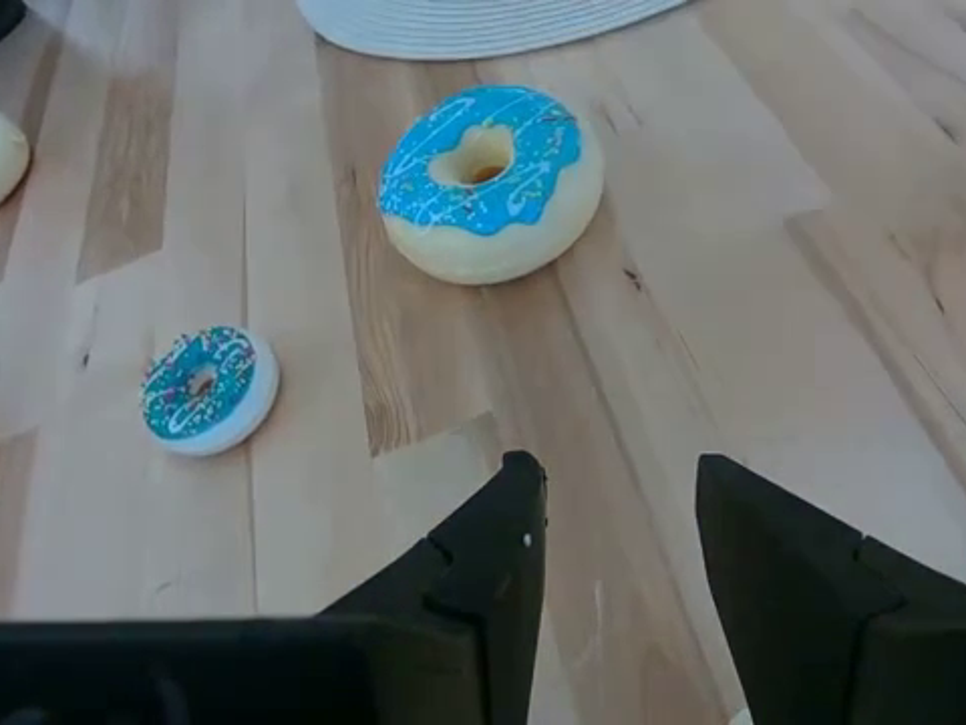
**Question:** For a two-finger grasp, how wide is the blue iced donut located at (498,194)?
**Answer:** My estimate is 7 cm.

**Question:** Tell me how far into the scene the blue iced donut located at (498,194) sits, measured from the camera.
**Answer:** Around 22 cm.

